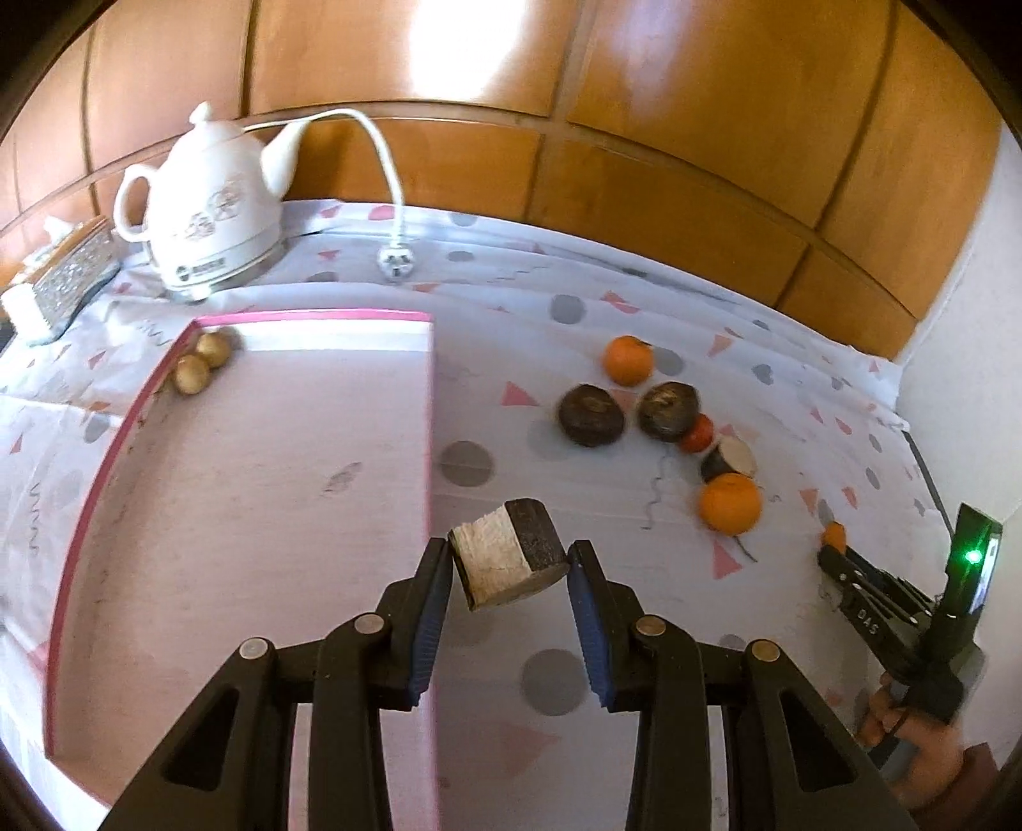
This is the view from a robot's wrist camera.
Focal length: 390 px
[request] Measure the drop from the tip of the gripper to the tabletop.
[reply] around 5.0 centimeters
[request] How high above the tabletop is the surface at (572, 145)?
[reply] around 13.4 centimeters
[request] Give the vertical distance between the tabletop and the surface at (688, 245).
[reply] around 6.1 centimeters
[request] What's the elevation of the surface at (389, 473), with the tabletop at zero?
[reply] around 0.0 centimeters
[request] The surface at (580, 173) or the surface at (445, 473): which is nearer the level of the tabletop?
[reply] the surface at (445, 473)
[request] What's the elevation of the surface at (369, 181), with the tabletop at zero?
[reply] around 5.2 centimeters
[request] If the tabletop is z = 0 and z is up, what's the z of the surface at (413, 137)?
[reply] around 11.1 centimeters
